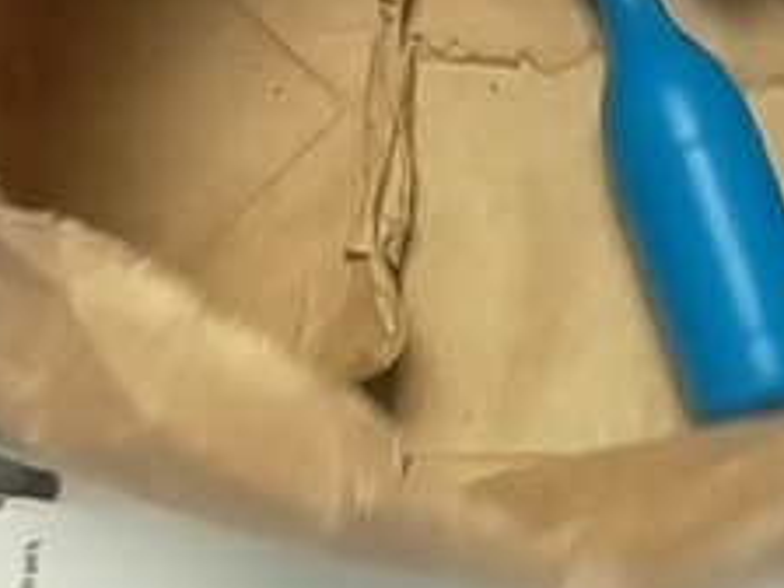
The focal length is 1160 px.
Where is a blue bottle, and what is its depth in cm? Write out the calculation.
Position in the image: (708, 218)
Edge pixels: (615, 194), (763, 141)
Size in the image = sqrt((763 - 615)^2 + (194 - 141)^2) = 157 px
Physical size: about 3.3 cm
Distance from the camera = focal length * physical size / size in the image = 1160 * 3.3 / 157 = 24.4 cm
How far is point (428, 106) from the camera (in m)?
0.264
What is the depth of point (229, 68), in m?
0.262
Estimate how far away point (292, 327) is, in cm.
25.1
